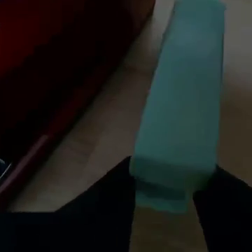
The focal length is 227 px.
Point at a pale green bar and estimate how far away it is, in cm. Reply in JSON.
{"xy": [182, 120], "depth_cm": 8.2}
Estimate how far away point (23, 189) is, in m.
0.127
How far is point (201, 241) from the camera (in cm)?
11.7
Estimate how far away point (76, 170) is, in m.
0.132
